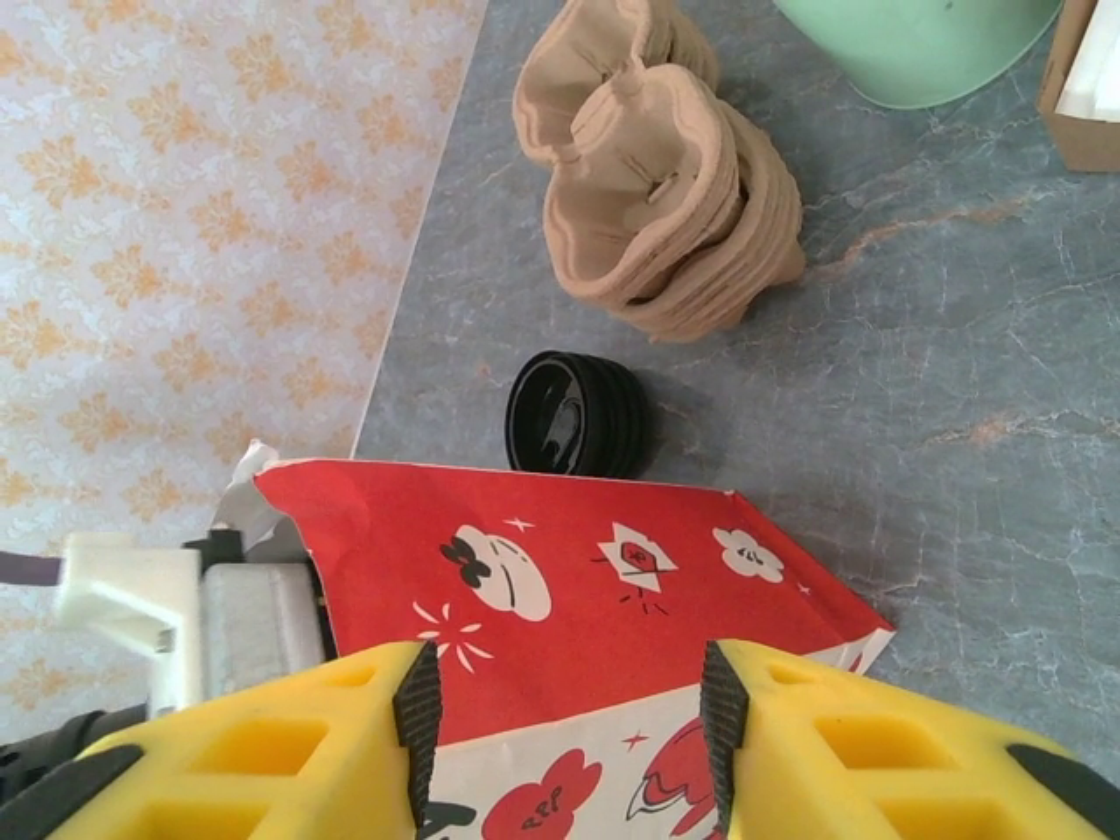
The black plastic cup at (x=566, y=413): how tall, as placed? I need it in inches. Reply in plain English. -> The black plastic cup at (x=566, y=413) stands 2.5 inches high.
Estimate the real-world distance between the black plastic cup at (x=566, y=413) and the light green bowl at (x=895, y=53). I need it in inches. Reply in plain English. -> The black plastic cup at (x=566, y=413) and the light green bowl at (x=895, y=53) sit about 9.9 inches from each other.
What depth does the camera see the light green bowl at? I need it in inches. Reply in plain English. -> The camera's distance to the light green bowl comes out to 11.8 inches.
